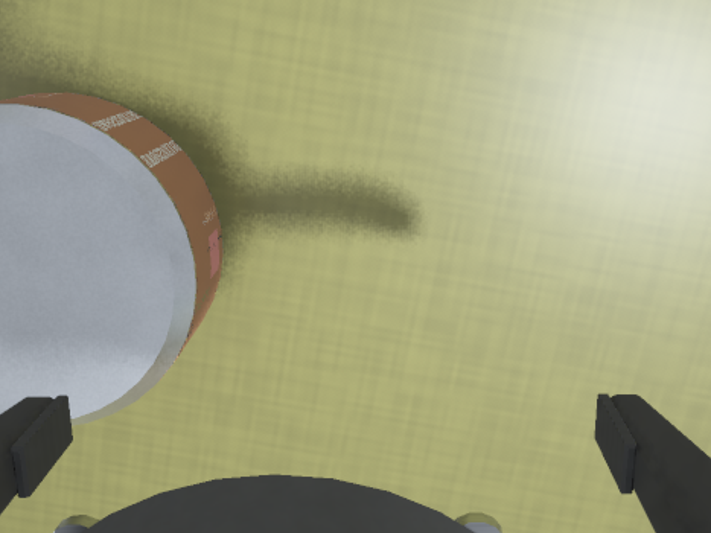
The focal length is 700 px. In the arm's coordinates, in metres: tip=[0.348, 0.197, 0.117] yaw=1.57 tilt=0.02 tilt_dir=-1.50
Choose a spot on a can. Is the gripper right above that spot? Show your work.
Can: at (58, 255)
Going straight down, the gripper lands at: (365, 247)
Offset right in the image ≈ -0.072 m
Offset up in the image ≈ 0.009 m
Image right, in the arm's axes = (cos(yaw), sin(yaw)) = (cos(1.57), sin(1.57)) = (0.001, 1.000)
Image up, in the arm's axes = (-sin(yaw), cos(yaw)) = (-1.000, 0.001)
Move = offset right × image right + offset up × image up = -0.072 × (0.001, 1.000) + 0.009 × (-1.000, 0.001) = (-0.009, -0.072) m
New position = tip + move = (0.348, 0.197) + (-0.009, -0.072) = (0.339, 0.125) m
Length of the move = √((-0.009)² + (-0.072)²) = 0.073 m
Lined up (within 0.02 m)? 0.073 ≥ 0.02, so no
